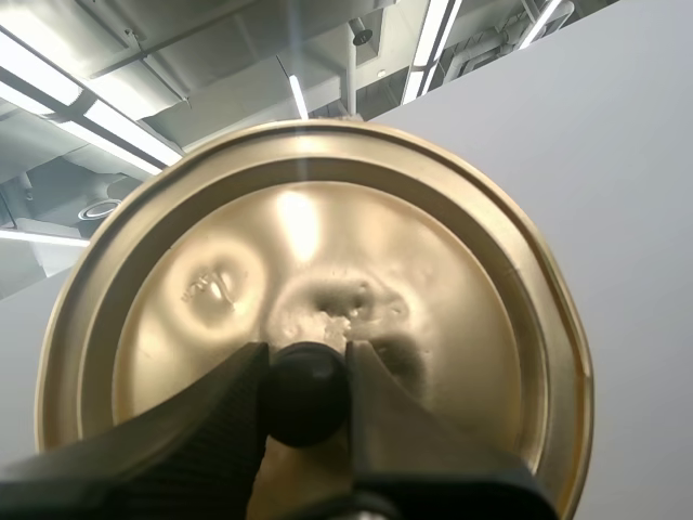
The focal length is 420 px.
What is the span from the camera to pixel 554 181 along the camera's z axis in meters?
0.28

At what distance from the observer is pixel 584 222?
10.79 inches

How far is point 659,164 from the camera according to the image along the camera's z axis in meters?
0.28

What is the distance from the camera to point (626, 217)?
274 millimetres

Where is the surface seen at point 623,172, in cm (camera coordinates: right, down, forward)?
(17.8, -5.6, 27.6)

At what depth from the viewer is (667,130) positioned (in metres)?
0.28

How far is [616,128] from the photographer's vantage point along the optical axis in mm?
280

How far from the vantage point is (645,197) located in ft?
0.90

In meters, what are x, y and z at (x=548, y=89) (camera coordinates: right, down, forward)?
(0.132, -0.114, 0.283)

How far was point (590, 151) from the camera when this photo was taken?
27.9 centimetres

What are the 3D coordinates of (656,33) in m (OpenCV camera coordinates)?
(0.206, -0.152, 0.284)

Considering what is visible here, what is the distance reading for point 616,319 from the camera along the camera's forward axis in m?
0.27
